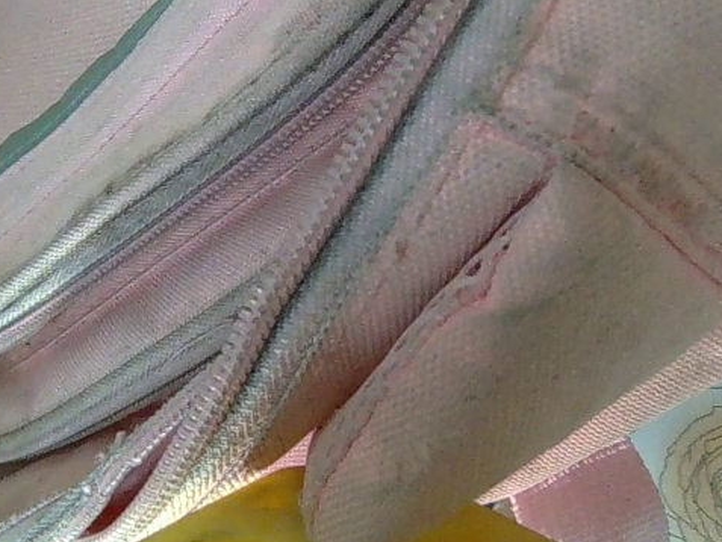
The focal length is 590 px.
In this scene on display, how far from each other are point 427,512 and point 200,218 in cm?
8.1

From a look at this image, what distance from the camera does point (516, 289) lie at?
6.4 cm

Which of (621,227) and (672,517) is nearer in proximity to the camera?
(621,227)

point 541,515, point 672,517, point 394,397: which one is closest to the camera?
point 394,397

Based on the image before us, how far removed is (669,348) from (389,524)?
4.1 cm

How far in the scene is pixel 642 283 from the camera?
0.230 feet

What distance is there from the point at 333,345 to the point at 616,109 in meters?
0.042

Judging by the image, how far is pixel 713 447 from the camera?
0.132 metres

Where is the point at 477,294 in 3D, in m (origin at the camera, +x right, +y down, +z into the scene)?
(0.012, 0.003, 0.064)

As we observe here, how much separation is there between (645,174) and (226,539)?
0.211 feet

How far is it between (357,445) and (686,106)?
0.053m

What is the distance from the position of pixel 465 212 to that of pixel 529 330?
0.015 m

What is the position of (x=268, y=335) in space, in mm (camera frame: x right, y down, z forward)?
(-11, 8, 73)

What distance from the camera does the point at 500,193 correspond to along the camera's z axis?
0.068 m

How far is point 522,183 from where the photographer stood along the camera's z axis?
0.222 feet

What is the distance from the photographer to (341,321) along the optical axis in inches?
2.78

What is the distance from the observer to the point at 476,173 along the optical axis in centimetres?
6.7

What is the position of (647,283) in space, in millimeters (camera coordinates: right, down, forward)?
(33, 2, 70)

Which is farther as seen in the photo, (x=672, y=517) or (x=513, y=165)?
(x=672, y=517)

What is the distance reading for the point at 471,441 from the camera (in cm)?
6.6

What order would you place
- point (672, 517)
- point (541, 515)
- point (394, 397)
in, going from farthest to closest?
point (672, 517)
point (541, 515)
point (394, 397)

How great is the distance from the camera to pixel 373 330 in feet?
0.233

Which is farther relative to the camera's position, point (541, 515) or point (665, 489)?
point (665, 489)
